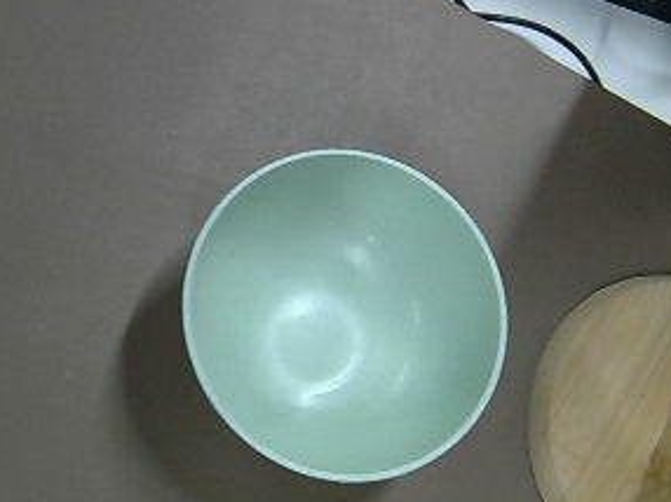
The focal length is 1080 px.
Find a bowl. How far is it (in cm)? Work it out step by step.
Location: (346, 315)
Endpoints: (344, 151), (344, 482)
Size in pixels = 482 - 151 = 331 px
Physical size ≈ 13.3 cm
Distance from the camera = focal length · physical size / size in pixels = 1080 · 13.3 / 331 = 43.4 cm
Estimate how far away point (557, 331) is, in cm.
50.4
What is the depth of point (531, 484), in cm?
49.2
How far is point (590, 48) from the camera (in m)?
0.662
